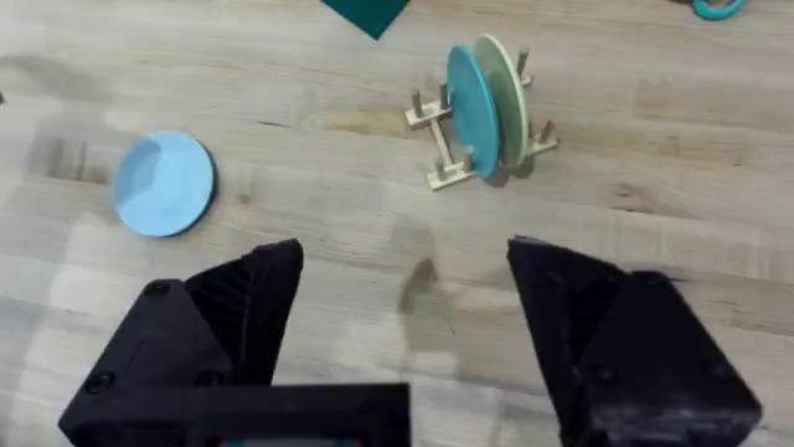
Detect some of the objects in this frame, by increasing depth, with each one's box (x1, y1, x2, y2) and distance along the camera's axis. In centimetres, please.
- pale green plate: [473, 35, 530, 168], 35.0 cm
- light blue plate: [447, 46, 500, 179], 37.5 cm
- light blue plate: [113, 132, 215, 237], 48.6 cm

